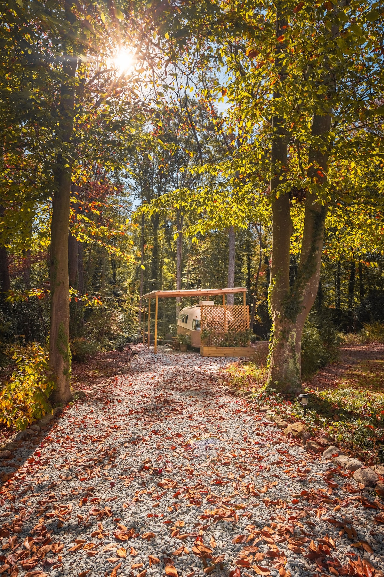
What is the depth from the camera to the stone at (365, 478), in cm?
283.2
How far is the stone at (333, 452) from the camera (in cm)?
335.7
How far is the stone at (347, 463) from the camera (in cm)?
310.4
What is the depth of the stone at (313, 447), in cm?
354.5
